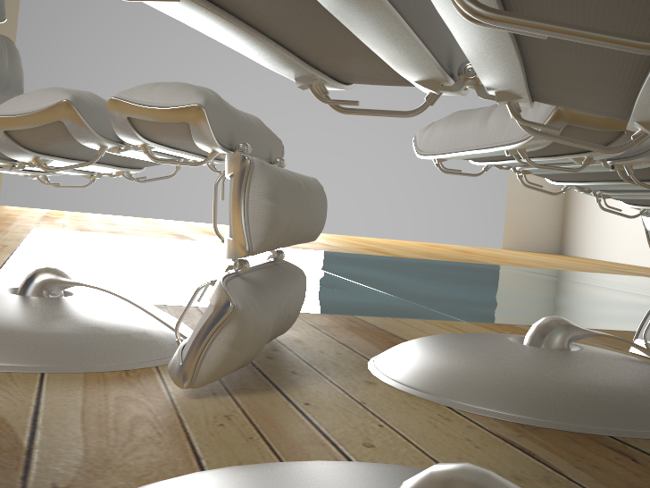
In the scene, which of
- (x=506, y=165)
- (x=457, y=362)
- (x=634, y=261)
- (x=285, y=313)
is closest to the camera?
(x=457, y=362)

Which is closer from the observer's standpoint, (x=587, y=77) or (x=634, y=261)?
(x=587, y=77)

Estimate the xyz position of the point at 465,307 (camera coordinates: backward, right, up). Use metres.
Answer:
(-2.28, 0.40, -0.18)

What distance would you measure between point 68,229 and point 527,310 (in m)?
2.59

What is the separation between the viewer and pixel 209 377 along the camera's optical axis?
97cm

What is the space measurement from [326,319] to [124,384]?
31.3 inches

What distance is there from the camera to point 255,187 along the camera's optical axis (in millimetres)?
943

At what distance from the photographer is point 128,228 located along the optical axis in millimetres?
4736

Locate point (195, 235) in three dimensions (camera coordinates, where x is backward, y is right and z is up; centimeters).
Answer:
(-468, -77, 5)

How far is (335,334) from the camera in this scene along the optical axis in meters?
1.56

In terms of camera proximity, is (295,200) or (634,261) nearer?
(295,200)

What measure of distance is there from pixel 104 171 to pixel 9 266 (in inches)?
38.1

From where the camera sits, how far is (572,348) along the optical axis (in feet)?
4.20

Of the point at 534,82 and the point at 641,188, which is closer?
the point at 534,82

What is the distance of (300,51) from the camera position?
54cm

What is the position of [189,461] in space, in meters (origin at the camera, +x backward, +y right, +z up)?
(-0.75, -0.13, -0.20)

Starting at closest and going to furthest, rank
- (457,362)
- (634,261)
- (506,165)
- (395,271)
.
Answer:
(457,362) < (506,165) < (395,271) < (634,261)

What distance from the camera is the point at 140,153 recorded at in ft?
3.88

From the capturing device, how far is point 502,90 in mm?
565

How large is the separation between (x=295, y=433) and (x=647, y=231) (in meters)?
1.01

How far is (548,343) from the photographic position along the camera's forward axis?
4.06ft

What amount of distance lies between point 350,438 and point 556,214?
7.36 meters

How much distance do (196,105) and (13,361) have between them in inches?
16.2
